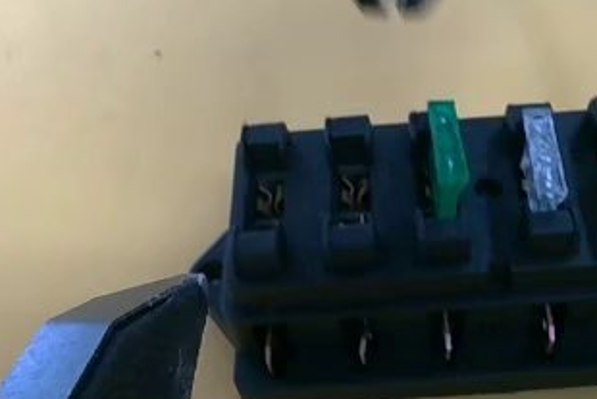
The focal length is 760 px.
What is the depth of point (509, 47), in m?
0.198
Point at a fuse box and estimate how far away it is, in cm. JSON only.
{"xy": [538, 245], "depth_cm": 12.4}
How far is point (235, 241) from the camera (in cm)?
12.7
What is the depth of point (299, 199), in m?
0.137
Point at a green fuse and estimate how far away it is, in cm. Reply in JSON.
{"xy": [447, 178], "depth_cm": 12.8}
